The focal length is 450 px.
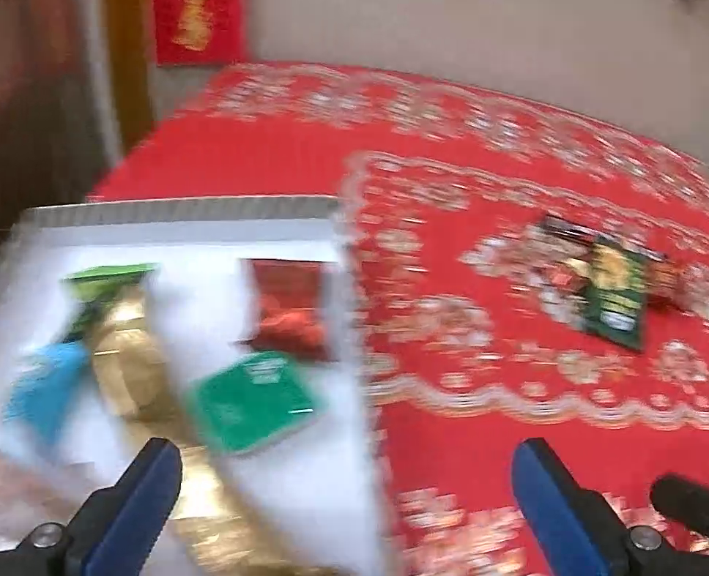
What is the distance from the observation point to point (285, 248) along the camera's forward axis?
0.300 m

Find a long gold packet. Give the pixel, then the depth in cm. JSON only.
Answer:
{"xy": [218, 518], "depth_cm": 15.0}

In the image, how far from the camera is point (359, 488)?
0.619 ft

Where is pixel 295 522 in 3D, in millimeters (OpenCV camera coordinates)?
(-25, 101, 175)

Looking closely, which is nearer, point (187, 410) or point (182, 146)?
point (187, 410)

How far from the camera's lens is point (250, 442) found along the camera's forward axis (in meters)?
0.184

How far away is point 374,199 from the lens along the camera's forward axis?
365 millimetres

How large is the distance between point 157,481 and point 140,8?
2.457 feet

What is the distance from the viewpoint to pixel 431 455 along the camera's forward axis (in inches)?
8.23

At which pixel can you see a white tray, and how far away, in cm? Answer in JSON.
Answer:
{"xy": [175, 225], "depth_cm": 28.5}

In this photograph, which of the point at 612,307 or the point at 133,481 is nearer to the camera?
the point at 133,481

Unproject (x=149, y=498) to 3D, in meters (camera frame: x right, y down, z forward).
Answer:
(-0.046, 0.046, 0.085)

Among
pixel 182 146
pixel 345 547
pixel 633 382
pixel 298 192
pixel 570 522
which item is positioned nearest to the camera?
pixel 570 522

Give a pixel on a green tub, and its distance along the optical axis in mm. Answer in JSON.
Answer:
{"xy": [259, 400], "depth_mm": 200}

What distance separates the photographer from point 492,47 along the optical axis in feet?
1.999

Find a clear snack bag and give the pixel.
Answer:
(6, 484)

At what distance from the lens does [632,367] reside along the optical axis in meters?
0.267

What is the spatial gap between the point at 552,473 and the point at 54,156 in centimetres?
68.5

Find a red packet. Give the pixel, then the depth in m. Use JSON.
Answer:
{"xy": [286, 309], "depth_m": 0.233}

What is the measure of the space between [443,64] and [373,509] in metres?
0.655

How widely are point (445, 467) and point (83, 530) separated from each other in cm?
17.6

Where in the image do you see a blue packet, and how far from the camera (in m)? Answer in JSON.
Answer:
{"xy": [47, 393], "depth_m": 0.179}

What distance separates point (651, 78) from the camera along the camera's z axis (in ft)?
1.929
